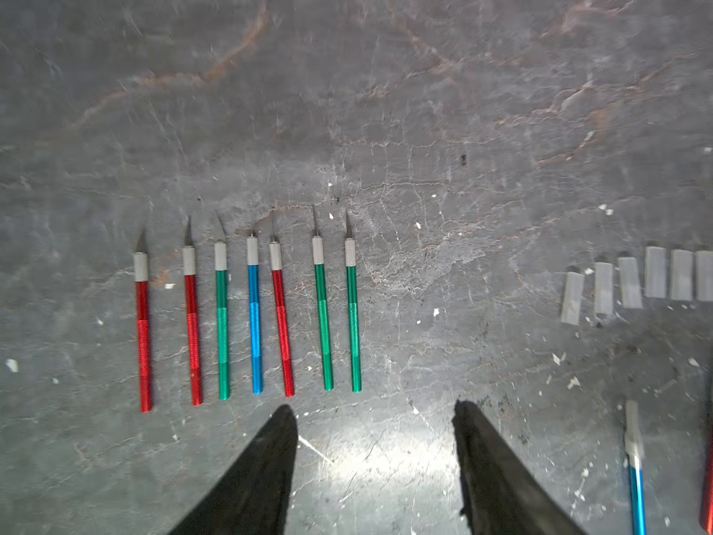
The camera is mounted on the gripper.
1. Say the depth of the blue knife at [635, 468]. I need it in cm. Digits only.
24.3
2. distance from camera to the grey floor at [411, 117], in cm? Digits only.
24.3
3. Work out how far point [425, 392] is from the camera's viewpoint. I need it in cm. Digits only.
24.9
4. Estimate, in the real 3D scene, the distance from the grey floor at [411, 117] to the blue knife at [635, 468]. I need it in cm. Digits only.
33.5
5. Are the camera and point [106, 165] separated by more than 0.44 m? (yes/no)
No.
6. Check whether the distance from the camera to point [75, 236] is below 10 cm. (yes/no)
No.
